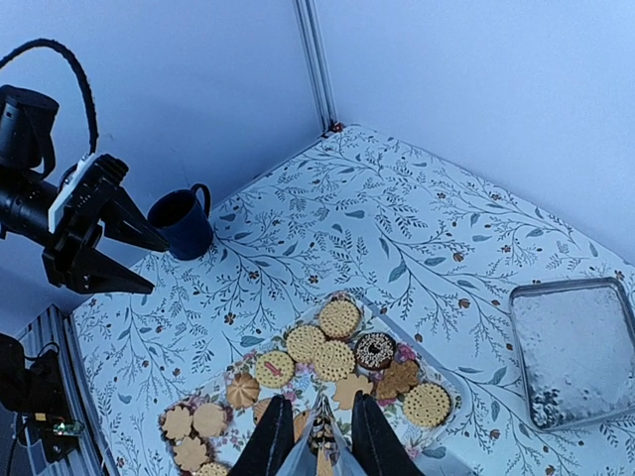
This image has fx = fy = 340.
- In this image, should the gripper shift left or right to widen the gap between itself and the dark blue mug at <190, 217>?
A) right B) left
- A
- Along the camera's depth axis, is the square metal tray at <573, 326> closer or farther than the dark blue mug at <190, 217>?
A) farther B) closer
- B
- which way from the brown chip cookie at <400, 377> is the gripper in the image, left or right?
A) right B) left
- B
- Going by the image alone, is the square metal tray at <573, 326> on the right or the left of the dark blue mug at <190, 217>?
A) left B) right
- B
